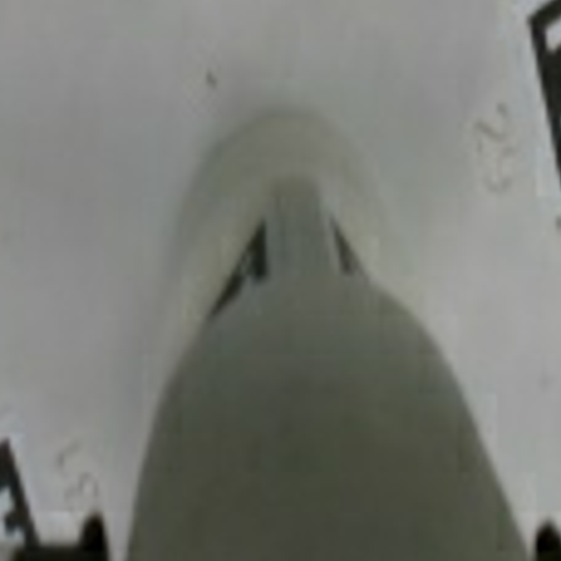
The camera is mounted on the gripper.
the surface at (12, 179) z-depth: 13.8 centimetres
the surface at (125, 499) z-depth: 14.9 centimetres
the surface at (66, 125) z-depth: 13.7 centimetres
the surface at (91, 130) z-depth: 13.7 centimetres
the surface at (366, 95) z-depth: 13.9 centimetres
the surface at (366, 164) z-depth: 14.1 centimetres
